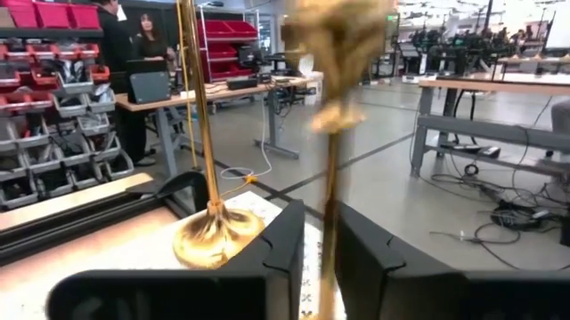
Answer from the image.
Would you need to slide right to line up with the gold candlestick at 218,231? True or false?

false

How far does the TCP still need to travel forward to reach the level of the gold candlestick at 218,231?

about 7.0 cm

